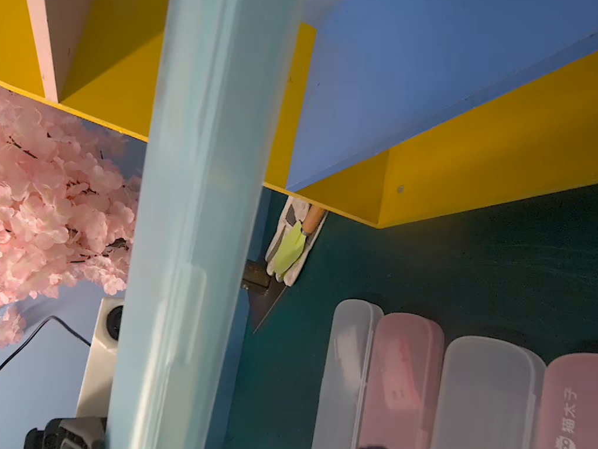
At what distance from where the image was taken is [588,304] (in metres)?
0.327

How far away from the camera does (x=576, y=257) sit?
13.57 inches

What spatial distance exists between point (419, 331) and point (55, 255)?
0.468 metres

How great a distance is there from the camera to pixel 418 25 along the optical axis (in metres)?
0.344

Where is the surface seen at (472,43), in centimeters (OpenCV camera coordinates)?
(10.4, -10.5, 28.9)

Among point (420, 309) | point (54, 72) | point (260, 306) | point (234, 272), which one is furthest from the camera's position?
point (260, 306)

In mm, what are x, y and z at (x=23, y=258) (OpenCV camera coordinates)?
(-364, 40, 453)

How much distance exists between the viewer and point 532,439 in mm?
309

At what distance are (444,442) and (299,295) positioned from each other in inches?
13.29

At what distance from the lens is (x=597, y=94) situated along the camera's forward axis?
0.364m

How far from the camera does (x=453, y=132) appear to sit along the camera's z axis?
47.2cm

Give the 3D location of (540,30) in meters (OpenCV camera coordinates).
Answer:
(0.122, -0.094, 0.250)

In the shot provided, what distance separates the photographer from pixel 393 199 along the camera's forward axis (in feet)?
1.709

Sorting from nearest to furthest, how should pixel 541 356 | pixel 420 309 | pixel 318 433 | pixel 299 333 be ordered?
1. pixel 541 356
2. pixel 420 309
3. pixel 318 433
4. pixel 299 333

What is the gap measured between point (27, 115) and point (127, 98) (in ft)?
0.844

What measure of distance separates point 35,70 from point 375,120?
31.8 centimetres

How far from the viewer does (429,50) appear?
0.323m

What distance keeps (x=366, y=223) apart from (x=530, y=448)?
0.901 feet

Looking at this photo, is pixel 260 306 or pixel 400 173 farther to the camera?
pixel 260 306

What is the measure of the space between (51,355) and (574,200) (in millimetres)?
783

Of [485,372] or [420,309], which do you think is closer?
[485,372]

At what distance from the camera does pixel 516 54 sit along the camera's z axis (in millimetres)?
259
